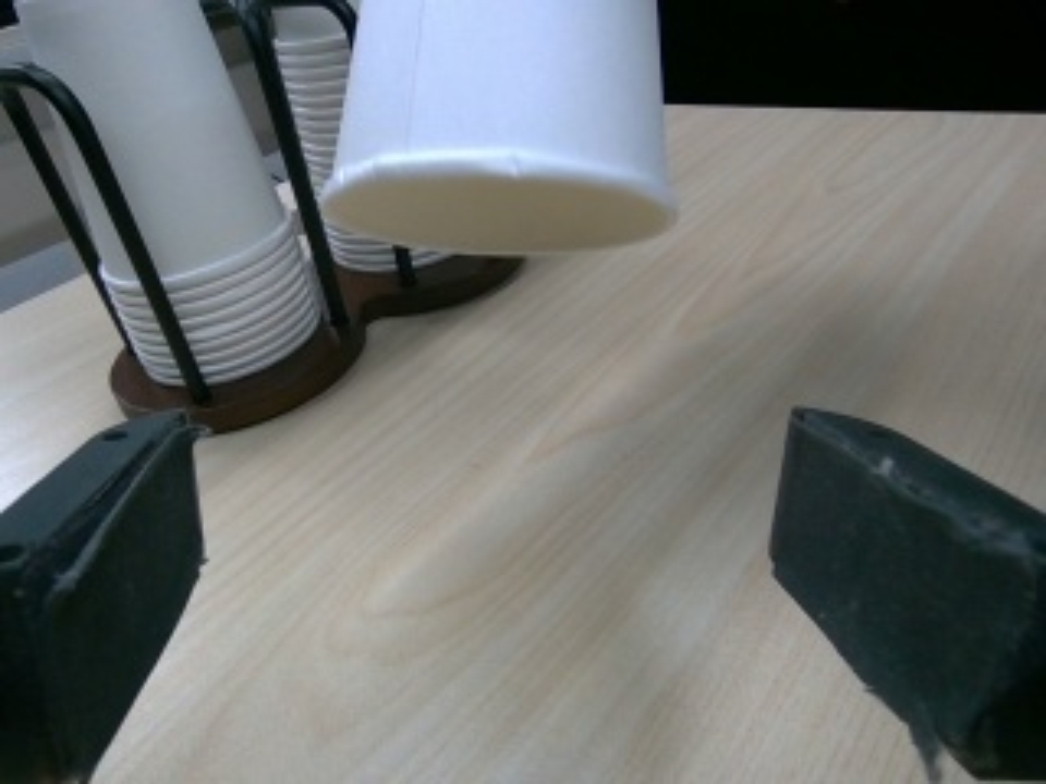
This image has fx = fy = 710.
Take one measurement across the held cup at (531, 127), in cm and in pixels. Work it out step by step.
True span ≈ 6.2 cm
Edge pixels: (341, 127), (661, 127)
Apparent span = 661 - 341 = 320 px
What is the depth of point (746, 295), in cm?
27.7
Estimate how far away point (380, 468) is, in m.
0.229
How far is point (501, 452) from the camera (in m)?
0.225
